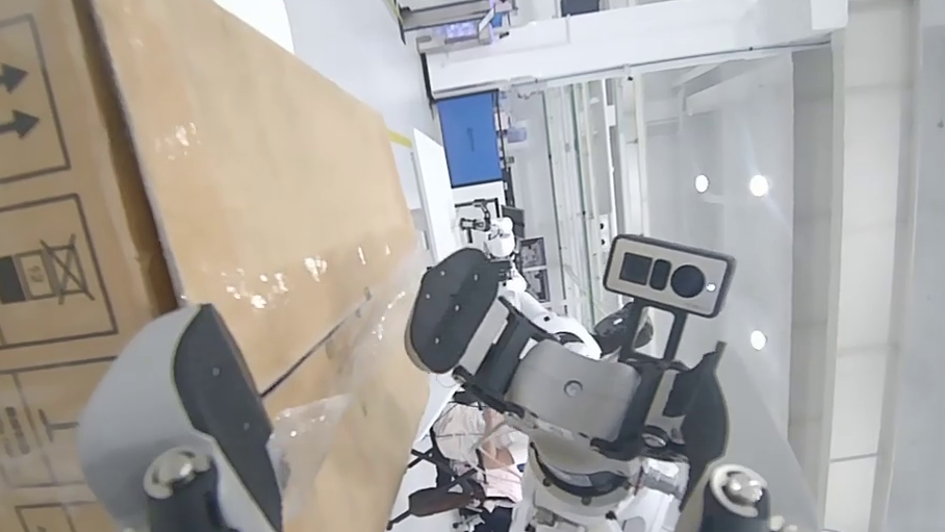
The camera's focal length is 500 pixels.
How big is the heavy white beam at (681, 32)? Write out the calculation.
Actual size ≈ 392.4 cm
Endpoints: (429, 78), (847, 2)
Size in pixels = √((847 - 429)² + (78 - 2)²) = 425 px
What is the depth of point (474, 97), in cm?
602.7
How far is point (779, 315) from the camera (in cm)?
514.4
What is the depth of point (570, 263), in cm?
671.8
